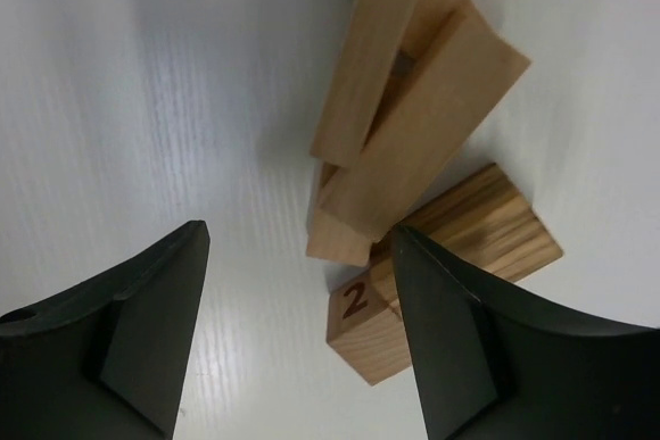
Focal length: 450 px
How wide is the block at (469, 67), so I know how far to open the claw? -> Approx. 0.025 m
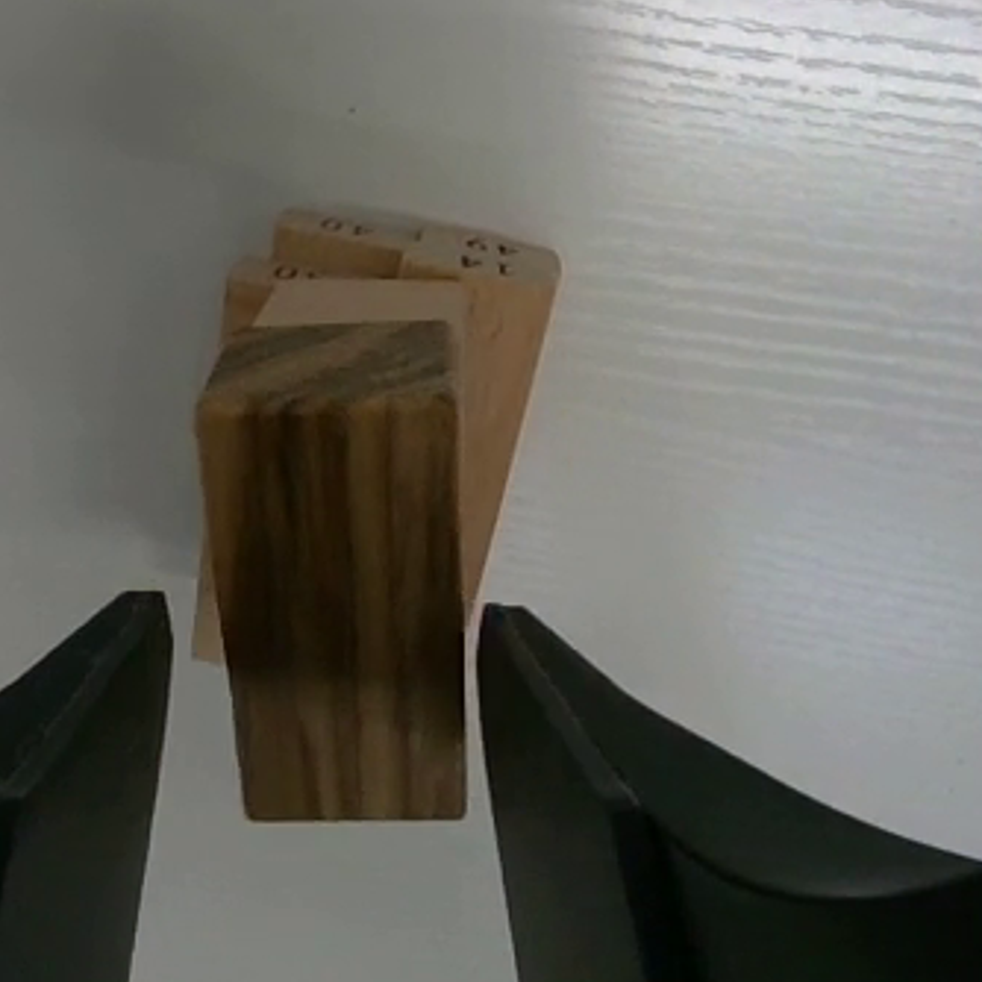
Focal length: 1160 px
How wide is the grain-faced block at (324, 421), so I know how far to open the claw? -> Approx. 0.029 m
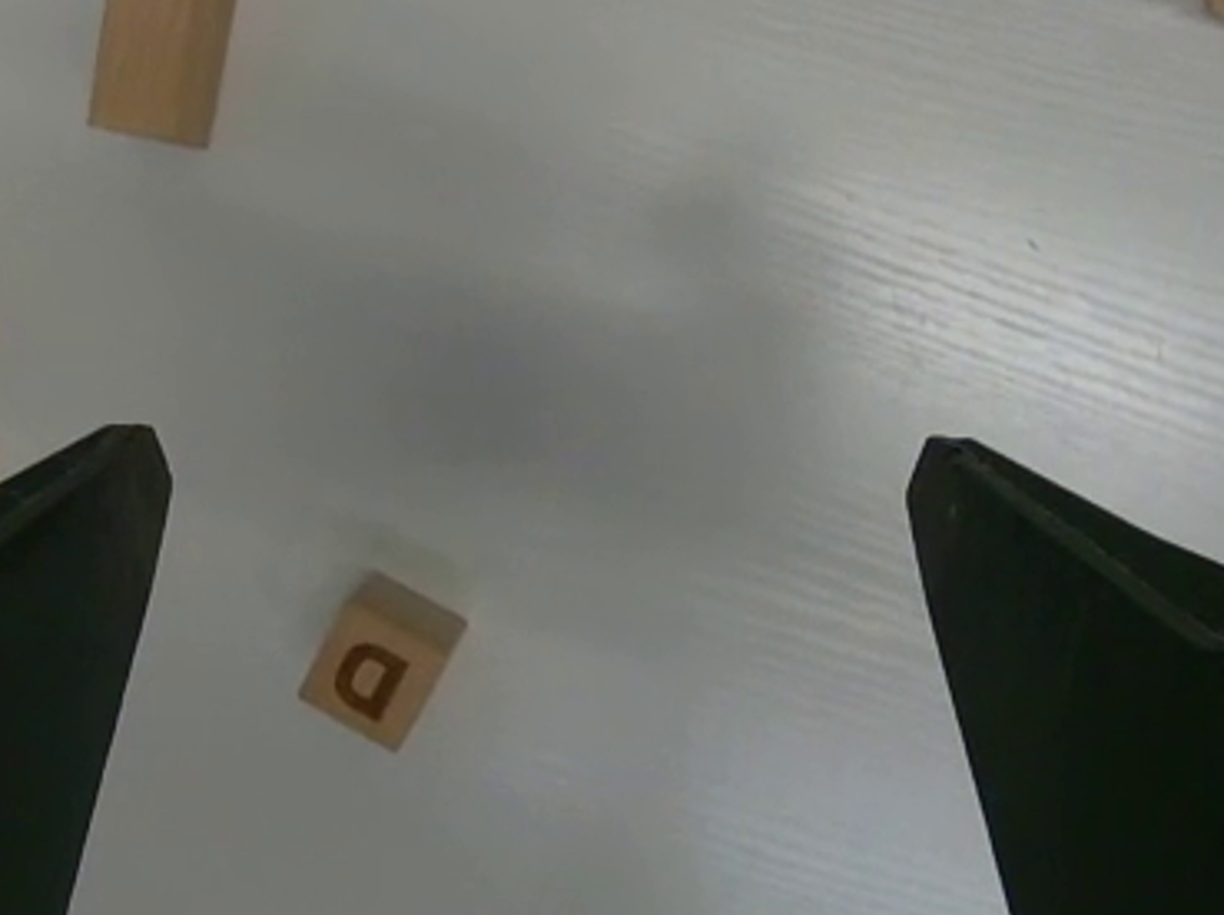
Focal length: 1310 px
How wide is the small light-tan wooden cube at (376, 671), so I know how far to open the claw? -> Approx. 0.029 m
